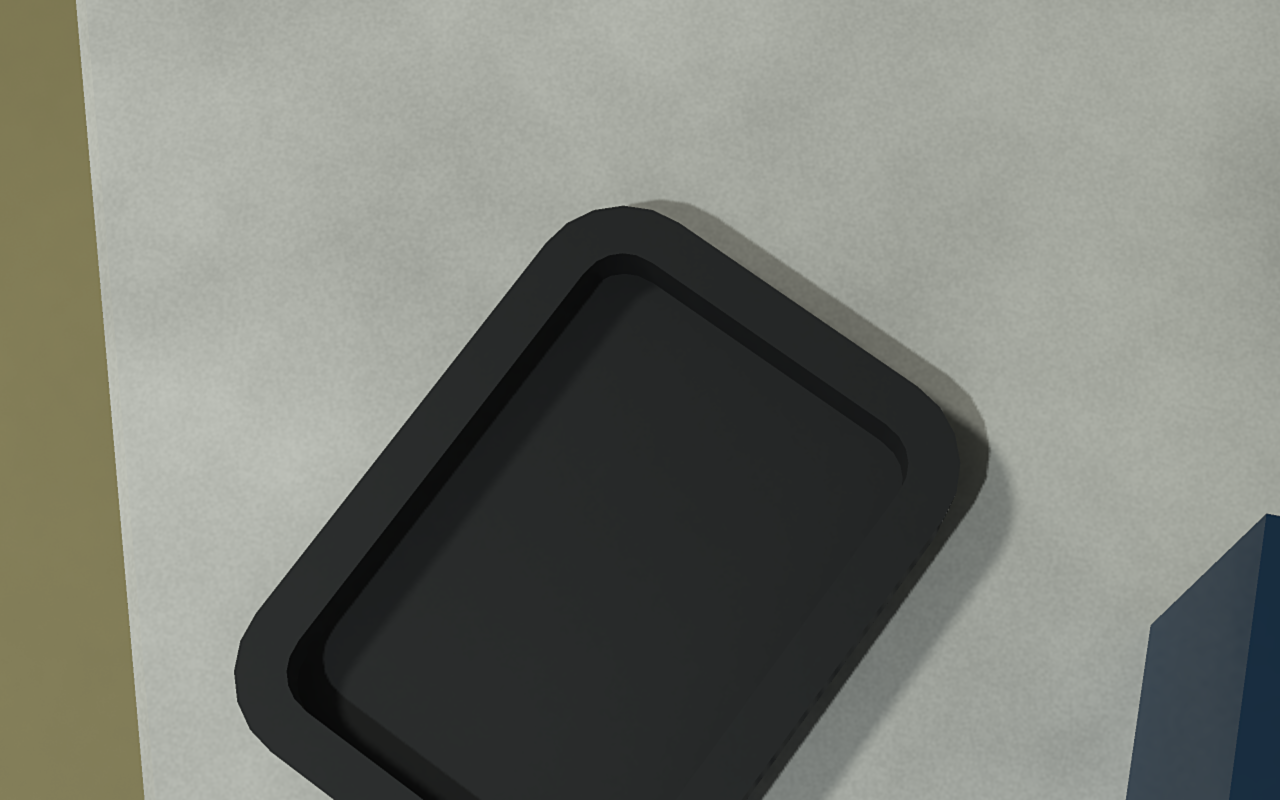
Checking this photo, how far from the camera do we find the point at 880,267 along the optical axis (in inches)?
14.73

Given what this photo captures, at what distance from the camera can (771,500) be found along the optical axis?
36.2cm

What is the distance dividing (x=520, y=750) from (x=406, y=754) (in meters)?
0.017

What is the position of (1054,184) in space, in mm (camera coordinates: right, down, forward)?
(64, -33, 377)

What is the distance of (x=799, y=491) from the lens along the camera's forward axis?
1.187 ft

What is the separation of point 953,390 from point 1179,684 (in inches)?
2.53

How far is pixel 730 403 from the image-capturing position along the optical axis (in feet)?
1.199

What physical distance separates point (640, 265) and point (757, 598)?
5.3cm

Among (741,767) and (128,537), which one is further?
(128,537)

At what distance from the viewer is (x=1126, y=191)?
0.376 metres

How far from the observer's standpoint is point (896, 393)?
1.166 ft

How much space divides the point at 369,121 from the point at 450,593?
7.7 cm

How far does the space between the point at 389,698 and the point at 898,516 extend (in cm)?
7.9

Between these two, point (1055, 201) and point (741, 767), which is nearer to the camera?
point (741, 767)

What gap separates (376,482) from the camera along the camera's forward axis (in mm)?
353

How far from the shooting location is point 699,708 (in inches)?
13.92

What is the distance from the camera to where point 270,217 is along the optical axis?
1.241 ft

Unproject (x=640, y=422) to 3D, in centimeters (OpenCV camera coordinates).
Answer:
(0.0, 0.3, 36.5)

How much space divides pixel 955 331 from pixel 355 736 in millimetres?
109

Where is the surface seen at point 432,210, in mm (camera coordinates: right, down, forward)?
(-32, -29, 378)

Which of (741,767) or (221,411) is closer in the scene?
(741,767)
